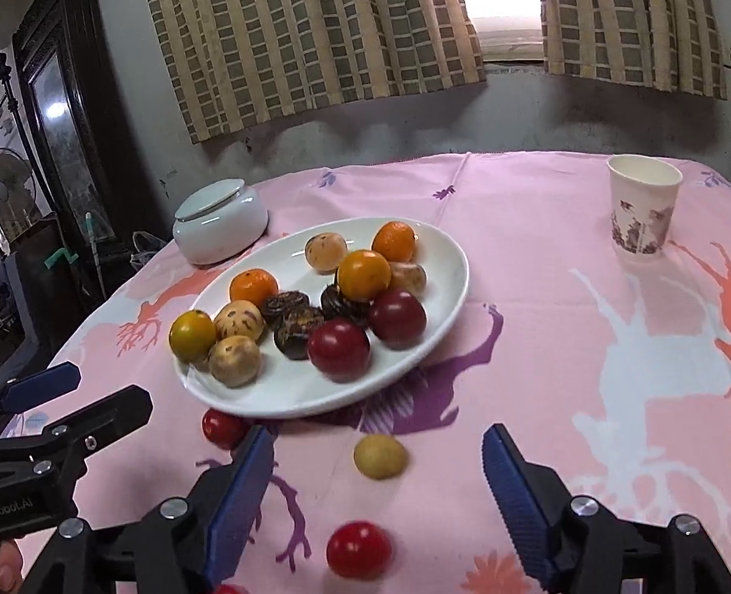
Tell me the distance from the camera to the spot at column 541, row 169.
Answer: Roughly 18.1 inches.
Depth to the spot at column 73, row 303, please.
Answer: I'd estimate 58.2 inches.
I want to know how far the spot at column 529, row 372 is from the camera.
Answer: Roughly 9.0 inches from the viewpoint.
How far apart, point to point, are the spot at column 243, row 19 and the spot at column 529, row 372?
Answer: Somewhere around 45.8 inches.
